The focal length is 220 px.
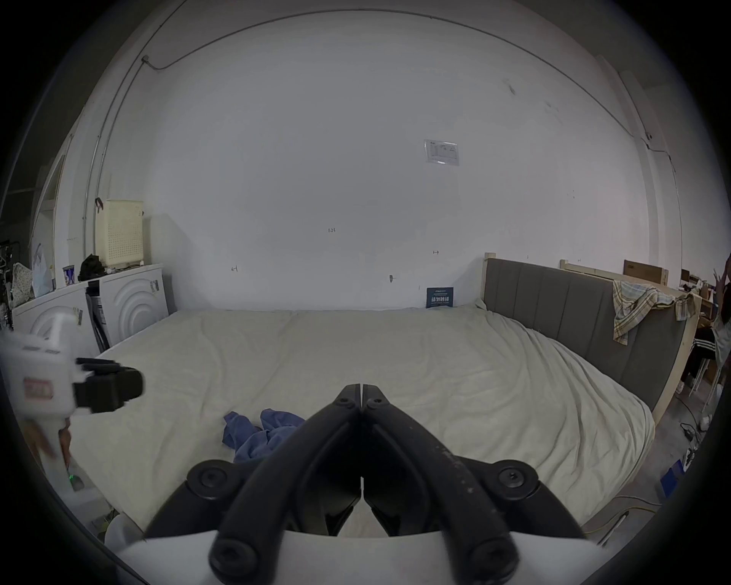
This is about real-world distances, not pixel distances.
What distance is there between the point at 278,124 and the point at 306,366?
1.402 meters

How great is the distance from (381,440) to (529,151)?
194.4 centimetres

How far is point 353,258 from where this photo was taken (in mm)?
1228

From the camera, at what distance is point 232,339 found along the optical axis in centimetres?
77.1

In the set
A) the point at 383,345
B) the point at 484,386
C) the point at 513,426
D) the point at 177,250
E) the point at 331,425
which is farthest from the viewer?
the point at 177,250

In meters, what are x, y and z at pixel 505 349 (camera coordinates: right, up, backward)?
(0.496, -0.201, -0.650)

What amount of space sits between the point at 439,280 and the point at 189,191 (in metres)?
1.821

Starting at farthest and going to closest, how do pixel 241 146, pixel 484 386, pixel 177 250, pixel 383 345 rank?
pixel 177 250 → pixel 241 146 → pixel 383 345 → pixel 484 386

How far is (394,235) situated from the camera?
1.209m

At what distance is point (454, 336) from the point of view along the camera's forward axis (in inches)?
32.06

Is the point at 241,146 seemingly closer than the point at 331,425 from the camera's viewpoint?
No

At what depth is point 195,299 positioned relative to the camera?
4.075ft

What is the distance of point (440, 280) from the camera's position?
4.176 ft

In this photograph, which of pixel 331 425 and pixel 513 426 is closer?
pixel 331 425

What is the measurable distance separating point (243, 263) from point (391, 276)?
92.7 cm

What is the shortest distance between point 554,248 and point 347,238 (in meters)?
1.581

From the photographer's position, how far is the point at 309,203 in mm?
1153

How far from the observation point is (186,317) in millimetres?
974

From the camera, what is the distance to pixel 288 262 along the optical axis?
4.000 ft

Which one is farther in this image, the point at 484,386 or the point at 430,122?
the point at 430,122

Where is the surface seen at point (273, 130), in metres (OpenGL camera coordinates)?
(-0.579, 1.023, -1.031)

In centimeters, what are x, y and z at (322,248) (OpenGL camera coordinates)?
(-25.1, 25.5, -121.1)

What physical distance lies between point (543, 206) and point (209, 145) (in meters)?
2.451
